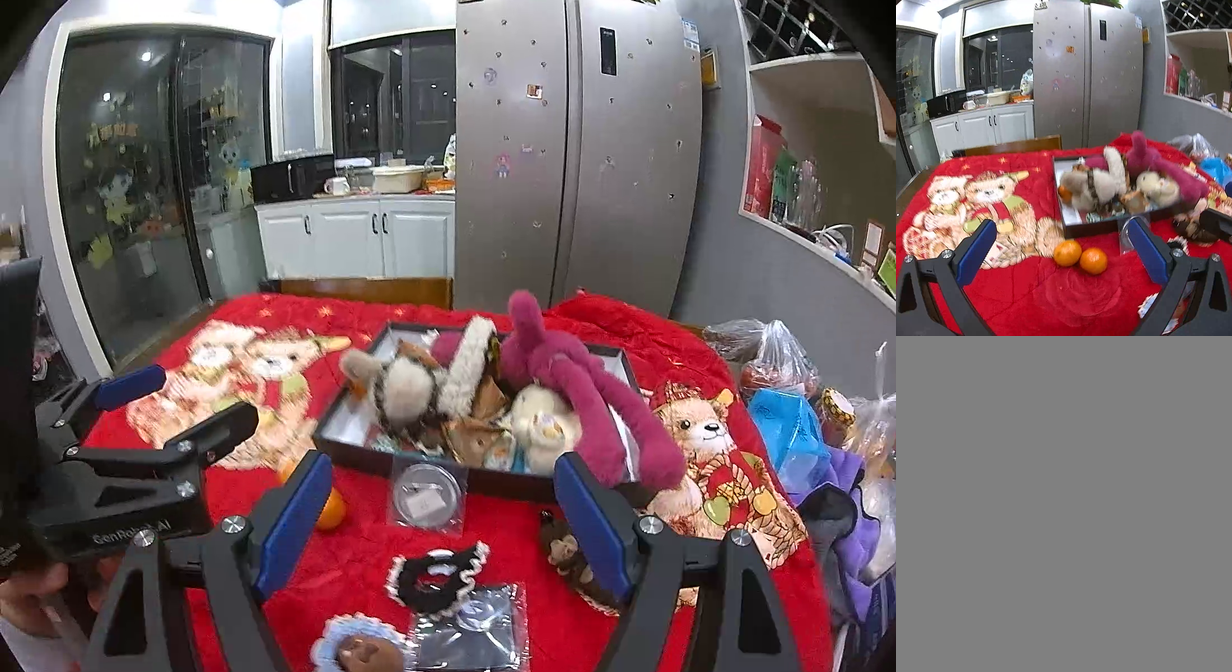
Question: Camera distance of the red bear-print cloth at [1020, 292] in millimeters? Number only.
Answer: 154

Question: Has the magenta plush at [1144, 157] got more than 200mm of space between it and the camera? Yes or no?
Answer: Yes

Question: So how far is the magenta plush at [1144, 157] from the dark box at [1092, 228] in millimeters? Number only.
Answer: 185

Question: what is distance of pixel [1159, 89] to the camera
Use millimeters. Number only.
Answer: 974

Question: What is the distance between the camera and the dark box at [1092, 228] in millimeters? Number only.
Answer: 229

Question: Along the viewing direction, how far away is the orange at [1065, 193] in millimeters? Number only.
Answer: 288

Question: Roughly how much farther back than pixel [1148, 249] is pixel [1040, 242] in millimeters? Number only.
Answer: 156

